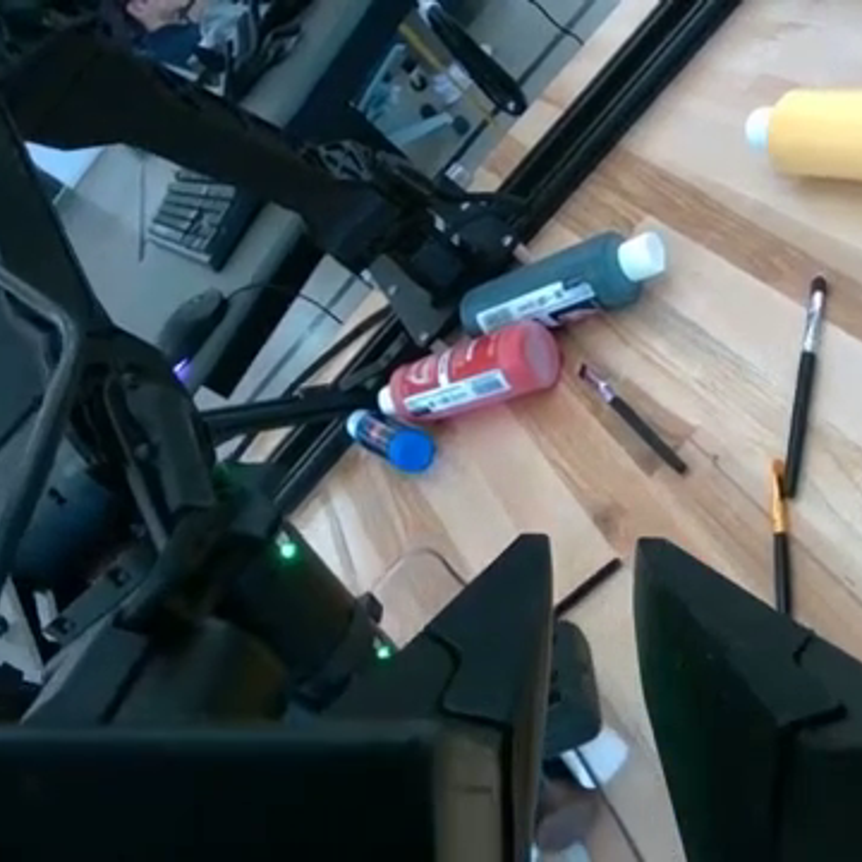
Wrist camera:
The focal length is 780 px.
Q1. To blur out the white cap @ column 640, row 255 for privacy, which half of the image should I blur, left or right?
A1. Right.

Q2. What sign is the white cap @ column 640, row 255's horizontal offset from centre if leftward counts as positive, positive or negative?
A2. Negative.

